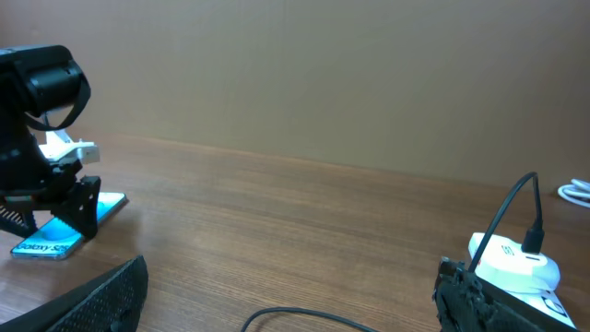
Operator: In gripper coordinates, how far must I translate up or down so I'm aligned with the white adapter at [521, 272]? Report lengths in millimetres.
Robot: Shift 142 millimetres down.
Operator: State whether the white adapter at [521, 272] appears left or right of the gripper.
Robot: The white adapter at [521, 272]? right.
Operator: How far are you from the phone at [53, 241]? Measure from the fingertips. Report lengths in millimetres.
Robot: About 411 millimetres.
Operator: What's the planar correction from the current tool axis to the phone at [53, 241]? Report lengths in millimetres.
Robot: Move the gripper 300 millimetres left and 169 millimetres down.
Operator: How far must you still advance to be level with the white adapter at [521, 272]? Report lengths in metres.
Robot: That'd be 0.148 metres.
